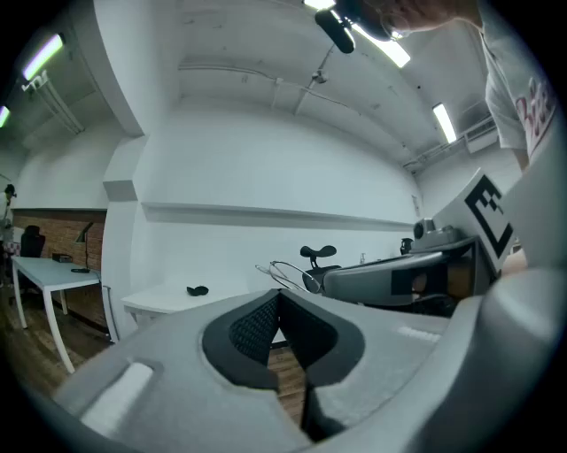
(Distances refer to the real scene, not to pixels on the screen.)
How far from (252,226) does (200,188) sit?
2.006 feet

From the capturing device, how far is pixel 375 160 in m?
2.214

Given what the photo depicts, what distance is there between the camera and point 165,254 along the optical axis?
997 millimetres

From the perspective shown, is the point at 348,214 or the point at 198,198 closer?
the point at 198,198

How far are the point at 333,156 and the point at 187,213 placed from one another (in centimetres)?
200.1

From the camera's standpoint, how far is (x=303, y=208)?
1377 millimetres

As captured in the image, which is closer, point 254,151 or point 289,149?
point 254,151

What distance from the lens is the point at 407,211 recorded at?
2.284 m

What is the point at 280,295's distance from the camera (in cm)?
9.6

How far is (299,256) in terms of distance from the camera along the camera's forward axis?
1.418 meters

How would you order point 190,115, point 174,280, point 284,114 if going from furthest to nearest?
point 284,114, point 190,115, point 174,280

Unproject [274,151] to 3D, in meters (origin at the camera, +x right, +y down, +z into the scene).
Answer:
(-0.108, -0.853, 1.435)

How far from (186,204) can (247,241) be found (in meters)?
0.668

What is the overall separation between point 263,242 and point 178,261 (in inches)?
33.12

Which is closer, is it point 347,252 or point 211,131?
point 211,131

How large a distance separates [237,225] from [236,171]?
21.25 inches

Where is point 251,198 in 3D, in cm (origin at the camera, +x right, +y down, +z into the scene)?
(-30.2, -24.8, 121.7)

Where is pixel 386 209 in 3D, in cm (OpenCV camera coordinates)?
(176.7, -27.0, 195.1)

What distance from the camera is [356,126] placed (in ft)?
6.229

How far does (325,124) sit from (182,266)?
282.7cm

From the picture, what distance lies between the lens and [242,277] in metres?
1.191

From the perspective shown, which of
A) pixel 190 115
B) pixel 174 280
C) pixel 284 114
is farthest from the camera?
pixel 284 114

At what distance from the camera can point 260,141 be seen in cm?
141.0
